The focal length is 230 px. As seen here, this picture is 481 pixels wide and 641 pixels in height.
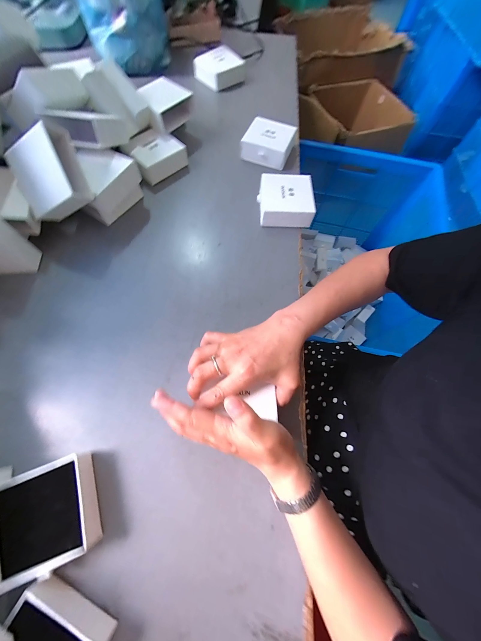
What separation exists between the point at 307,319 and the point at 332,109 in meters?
2.21

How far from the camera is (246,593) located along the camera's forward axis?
24.0cm

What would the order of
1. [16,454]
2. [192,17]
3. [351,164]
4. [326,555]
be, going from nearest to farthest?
[326,555] → [16,454] → [192,17] → [351,164]

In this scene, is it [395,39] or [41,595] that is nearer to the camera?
[41,595]

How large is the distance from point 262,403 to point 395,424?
135 mm

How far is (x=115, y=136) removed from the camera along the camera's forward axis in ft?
1.39

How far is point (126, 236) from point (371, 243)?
125.2 centimetres

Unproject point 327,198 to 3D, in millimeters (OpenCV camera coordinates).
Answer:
(416, -584, 1102)

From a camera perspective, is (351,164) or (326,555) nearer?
(326,555)

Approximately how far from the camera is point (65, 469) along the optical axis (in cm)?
25.0

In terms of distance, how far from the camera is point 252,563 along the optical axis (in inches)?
9.83

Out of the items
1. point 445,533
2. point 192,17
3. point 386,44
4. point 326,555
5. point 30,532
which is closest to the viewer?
point 445,533

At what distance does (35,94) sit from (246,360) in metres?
0.48

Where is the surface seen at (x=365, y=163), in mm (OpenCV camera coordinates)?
(495, -623, 912)

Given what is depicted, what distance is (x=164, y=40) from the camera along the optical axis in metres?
0.60

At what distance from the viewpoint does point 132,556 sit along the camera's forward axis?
24.7 centimetres

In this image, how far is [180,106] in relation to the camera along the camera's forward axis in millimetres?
492

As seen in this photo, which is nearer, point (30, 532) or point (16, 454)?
point (30, 532)

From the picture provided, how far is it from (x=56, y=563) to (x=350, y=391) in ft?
1.27

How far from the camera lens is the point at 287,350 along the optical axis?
0.27m

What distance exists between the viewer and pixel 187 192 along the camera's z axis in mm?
472

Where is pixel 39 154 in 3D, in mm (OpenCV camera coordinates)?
(-273, -225, 312)

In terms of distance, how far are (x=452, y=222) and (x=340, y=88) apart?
108.7 cm
